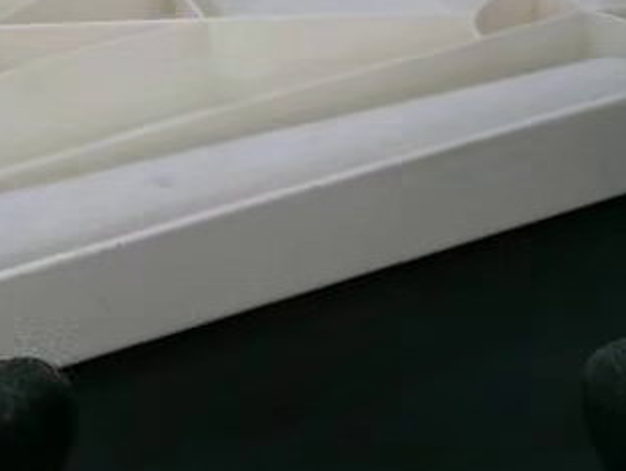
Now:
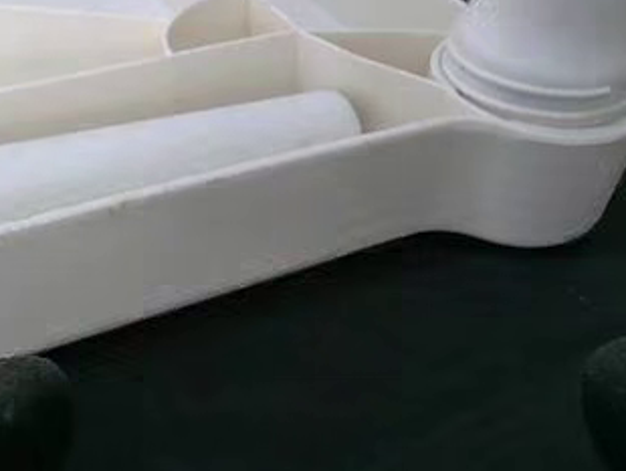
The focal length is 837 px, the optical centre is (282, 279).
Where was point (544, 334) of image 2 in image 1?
out of view
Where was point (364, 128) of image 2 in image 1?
out of view
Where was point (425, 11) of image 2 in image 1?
out of view
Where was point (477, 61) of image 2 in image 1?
out of view
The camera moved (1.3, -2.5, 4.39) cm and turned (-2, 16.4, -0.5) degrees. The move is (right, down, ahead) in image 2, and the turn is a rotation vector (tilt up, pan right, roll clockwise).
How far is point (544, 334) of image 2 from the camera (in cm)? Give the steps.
In image 1: out of view, so can't triangulate
Estimated depth ≈ 20.0 cm
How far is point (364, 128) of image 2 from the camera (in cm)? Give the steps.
In image 1: out of view, so can't triangulate
Estimated depth ≈ 21.6 cm
